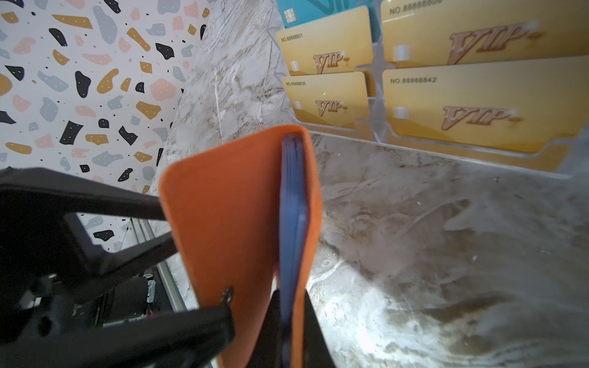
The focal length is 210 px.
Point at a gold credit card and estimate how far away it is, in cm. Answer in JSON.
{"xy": [508, 105], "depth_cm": 9.9}
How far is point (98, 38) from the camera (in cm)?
46.5
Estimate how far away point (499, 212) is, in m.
0.117
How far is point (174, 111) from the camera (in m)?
0.598
